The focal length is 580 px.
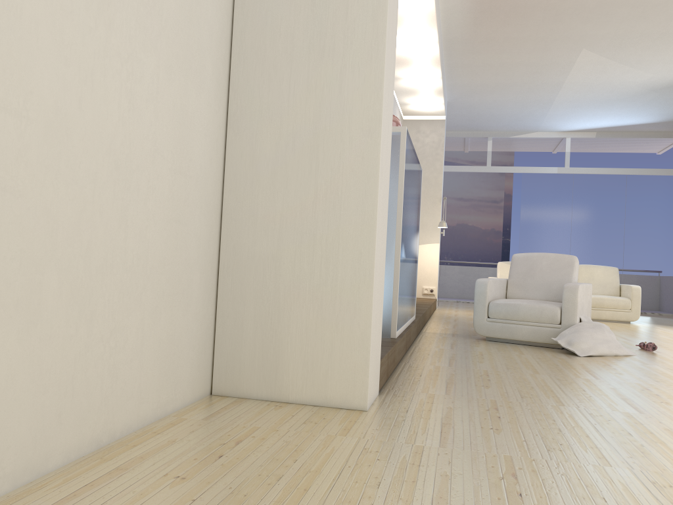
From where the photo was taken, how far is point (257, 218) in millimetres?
2631

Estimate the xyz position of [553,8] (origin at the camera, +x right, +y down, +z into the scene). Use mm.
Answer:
(2401, -2691, 6442)

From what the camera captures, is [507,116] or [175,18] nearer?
[175,18]

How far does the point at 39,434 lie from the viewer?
157 centimetres

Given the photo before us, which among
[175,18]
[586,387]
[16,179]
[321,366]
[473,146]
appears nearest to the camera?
[16,179]

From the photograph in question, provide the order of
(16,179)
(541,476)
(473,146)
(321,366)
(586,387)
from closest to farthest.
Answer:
(16,179) < (541,476) < (321,366) < (586,387) < (473,146)

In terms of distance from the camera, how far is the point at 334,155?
257 centimetres

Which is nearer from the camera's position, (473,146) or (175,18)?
(175,18)

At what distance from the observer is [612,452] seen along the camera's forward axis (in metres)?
2.08

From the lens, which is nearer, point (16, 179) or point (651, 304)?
point (16, 179)

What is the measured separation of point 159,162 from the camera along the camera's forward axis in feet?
6.94

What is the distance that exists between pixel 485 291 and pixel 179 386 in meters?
3.65

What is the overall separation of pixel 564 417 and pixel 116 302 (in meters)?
1.94

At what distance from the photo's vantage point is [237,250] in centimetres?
265

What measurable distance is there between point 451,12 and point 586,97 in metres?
3.99

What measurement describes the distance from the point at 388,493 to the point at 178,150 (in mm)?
1452

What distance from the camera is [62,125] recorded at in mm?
1602

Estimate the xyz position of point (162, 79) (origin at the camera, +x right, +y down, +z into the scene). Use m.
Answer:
(-0.63, -0.63, 2.11)

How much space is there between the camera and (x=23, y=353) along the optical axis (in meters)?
1.50

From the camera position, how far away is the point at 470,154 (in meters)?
18.8

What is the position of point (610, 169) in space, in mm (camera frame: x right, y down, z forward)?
(5465, -1647, 11636)

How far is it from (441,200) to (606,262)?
4.21 metres

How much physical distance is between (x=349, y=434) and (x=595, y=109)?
971 cm
